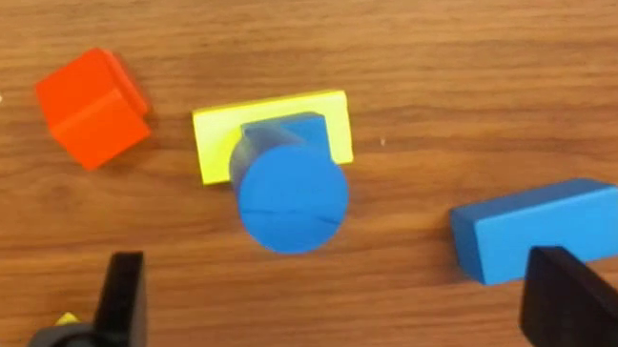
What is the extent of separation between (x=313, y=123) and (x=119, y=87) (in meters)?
0.074

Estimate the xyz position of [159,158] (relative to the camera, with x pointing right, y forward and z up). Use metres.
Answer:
(-0.067, 0.307, 0.007)

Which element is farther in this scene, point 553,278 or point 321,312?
point 321,312

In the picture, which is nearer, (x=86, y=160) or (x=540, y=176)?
(x=86, y=160)

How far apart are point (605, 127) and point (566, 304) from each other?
0.202 metres

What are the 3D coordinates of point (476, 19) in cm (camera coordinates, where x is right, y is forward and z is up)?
(7.1, 31.8, 6.7)

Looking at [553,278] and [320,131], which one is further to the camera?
[320,131]

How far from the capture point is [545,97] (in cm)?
32.7

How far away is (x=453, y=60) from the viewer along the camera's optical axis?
320 mm

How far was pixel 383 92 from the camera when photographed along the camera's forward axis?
12.48 inches

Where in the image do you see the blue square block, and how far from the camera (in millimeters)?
[310,128], 253 millimeters

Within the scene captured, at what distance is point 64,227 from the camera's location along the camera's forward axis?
0.305m

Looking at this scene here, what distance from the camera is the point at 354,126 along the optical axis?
0.317 m

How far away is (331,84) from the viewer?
0.313 metres

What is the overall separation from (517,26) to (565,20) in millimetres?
21

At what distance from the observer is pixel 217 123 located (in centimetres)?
27.9

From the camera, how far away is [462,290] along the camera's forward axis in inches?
13.24

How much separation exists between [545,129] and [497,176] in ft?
0.097
